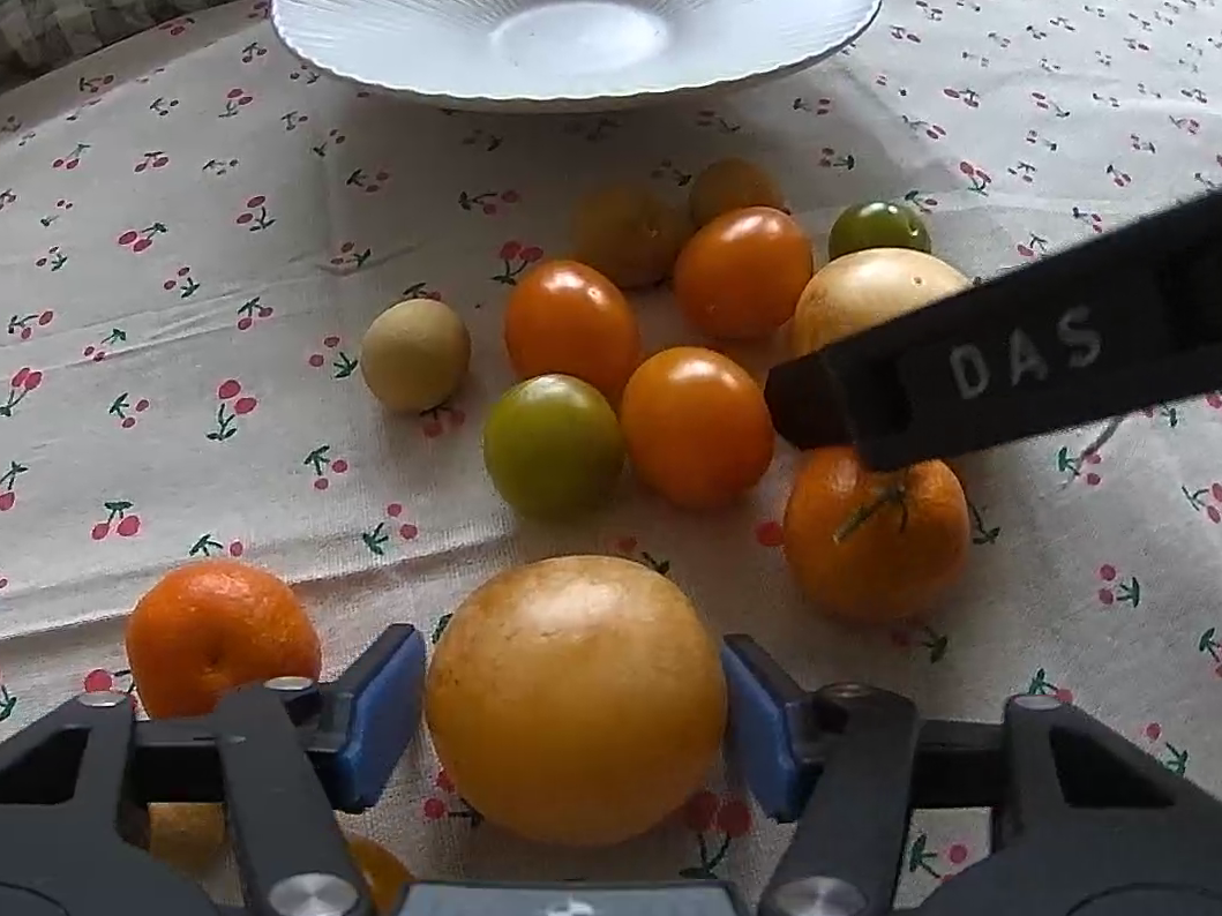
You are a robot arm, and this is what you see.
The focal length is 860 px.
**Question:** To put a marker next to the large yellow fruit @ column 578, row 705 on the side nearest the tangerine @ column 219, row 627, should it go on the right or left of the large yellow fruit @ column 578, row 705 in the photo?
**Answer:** Left.

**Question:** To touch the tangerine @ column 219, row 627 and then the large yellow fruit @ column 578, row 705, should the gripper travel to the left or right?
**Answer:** Right.

